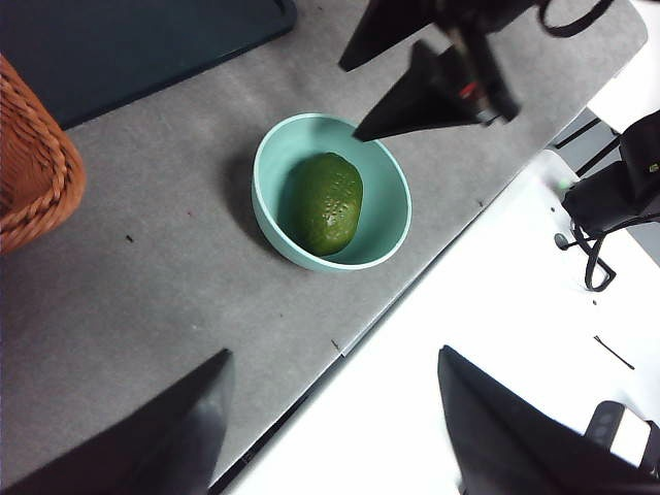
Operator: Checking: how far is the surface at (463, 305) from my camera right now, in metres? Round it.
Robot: 0.41 m
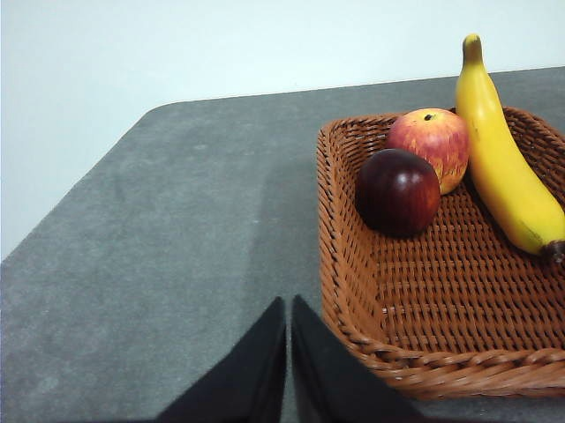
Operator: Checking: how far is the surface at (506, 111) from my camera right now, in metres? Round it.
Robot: 0.37 m
